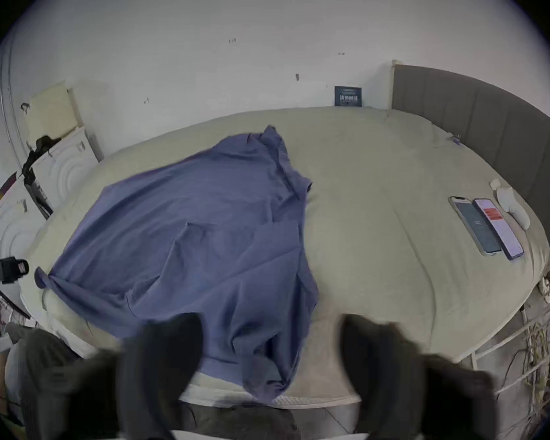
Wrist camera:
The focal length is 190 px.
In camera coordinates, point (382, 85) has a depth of 87 centimetres.
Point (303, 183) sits 31 centimetres from the camera.
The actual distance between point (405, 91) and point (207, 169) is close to 109 centimetres.
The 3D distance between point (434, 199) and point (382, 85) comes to 111 centimetres.
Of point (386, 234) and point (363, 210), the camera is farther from point (363, 210).
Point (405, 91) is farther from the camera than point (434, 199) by 43 centimetres.
